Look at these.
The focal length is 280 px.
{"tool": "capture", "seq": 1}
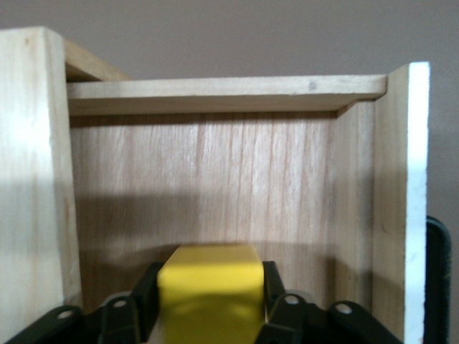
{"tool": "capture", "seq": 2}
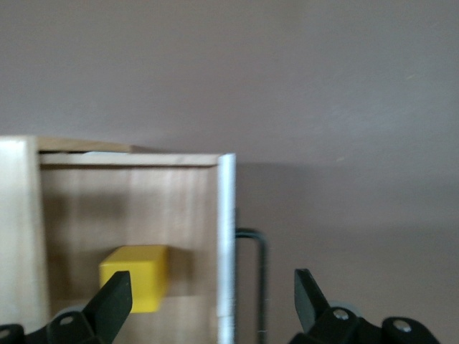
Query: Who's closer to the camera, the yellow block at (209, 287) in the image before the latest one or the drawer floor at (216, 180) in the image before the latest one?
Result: yellow block
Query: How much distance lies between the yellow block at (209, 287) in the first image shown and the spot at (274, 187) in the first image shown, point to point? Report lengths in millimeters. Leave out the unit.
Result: 84
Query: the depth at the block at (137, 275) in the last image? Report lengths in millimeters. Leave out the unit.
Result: 250
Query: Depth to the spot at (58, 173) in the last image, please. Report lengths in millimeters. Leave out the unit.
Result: 291
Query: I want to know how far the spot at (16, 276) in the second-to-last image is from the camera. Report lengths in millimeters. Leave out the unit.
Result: 118
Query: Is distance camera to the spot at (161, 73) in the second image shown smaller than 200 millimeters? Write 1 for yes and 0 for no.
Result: 0
